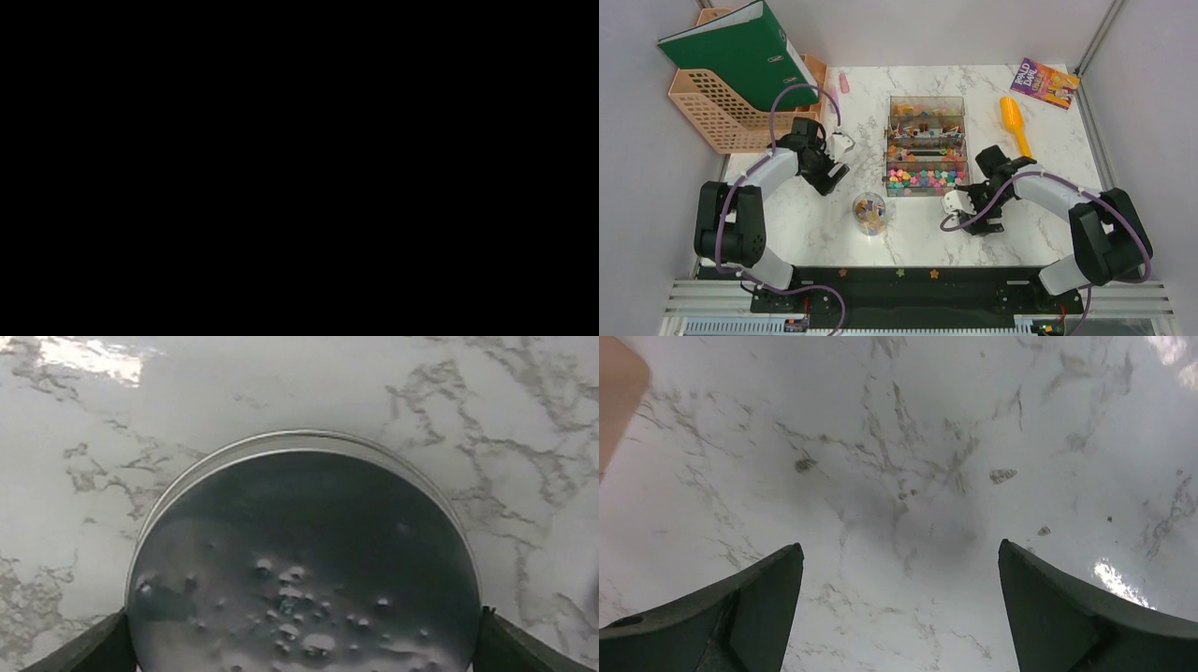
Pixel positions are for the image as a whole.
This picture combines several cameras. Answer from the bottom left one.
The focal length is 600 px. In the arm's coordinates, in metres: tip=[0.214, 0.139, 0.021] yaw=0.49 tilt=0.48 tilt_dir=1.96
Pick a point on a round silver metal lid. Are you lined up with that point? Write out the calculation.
Round silver metal lid: pixel (309, 582)
Where the gripper would land: (306, 633)
Gap right in the picture ≈ 0.000 m
Gap up in the picture ≈ 0.018 m
Picture right, in the arm's axes = (cos(yaw), sin(yaw)) = (cos(0.49), sin(0.49)) = (0.882, 0.471)
Picture up, in the arm's axes = (-sin(yaw), cos(yaw)) = (-0.471, 0.882)
Move = gap right × picture right + gap up × picture up = 0.000 × (0.882, 0.471) + 0.018 × (-0.471, 0.882) = (-0.008, 0.016) m
Goal = tip + move = (0.214, 0.139) + (-0.008, 0.016) = (0.206, 0.155) m
Length of the move = √((-0.008)² + 0.016²) = 0.018 m
Lined up (within 0.02 m)? 0.018 < 0.02, so yes
